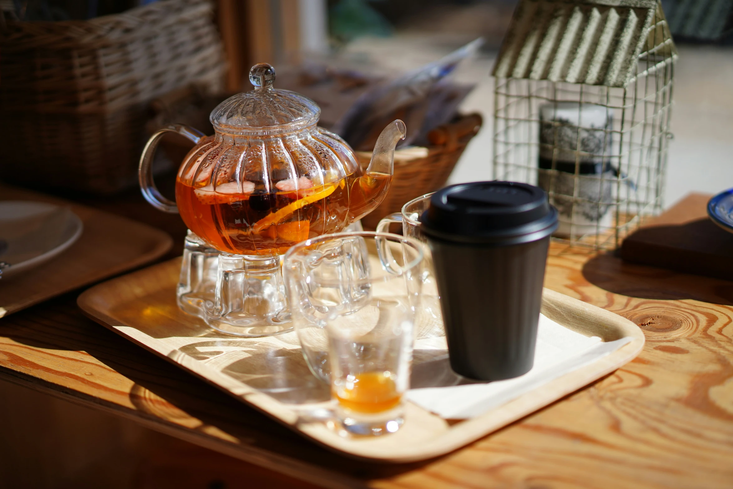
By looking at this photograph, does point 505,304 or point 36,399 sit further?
point 36,399

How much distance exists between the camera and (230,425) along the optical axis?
477 mm

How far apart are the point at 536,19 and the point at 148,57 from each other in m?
0.53

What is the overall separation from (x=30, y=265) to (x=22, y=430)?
0.57 m

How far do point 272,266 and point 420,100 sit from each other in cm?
37

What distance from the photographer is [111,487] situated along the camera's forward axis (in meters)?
1.05

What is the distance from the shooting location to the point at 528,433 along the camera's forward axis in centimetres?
45

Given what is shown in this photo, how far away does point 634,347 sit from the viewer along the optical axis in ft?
1.71

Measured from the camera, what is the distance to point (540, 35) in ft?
2.39

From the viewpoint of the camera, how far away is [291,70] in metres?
1.03

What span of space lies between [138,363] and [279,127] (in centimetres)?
23

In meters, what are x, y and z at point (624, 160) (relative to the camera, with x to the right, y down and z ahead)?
(0.40, -0.13, 1.06)

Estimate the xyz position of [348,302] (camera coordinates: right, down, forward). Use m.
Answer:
(-0.01, 0.04, 0.52)

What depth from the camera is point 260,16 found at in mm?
1338

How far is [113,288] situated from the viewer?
2.27 feet

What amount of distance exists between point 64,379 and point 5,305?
163 millimetres

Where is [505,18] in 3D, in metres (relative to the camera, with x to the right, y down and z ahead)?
(0.22, -0.35, 1.08)

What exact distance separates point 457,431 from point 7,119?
79cm

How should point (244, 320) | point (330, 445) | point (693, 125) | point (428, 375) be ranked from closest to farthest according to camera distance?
point (330, 445) < point (428, 375) < point (244, 320) < point (693, 125)

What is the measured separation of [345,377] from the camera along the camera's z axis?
45 cm

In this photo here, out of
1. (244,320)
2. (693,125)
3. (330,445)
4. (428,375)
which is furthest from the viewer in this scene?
(693,125)

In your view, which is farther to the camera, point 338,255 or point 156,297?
point 156,297

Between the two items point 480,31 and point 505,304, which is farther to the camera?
point 480,31
